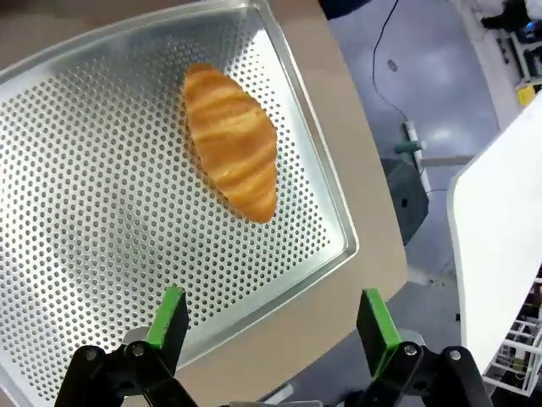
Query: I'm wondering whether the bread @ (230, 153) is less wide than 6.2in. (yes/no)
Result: yes
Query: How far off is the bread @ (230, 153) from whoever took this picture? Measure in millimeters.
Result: 229mm
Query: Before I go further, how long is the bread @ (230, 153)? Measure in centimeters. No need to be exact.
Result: 14cm
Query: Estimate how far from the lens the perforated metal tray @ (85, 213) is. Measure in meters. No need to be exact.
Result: 0.22m
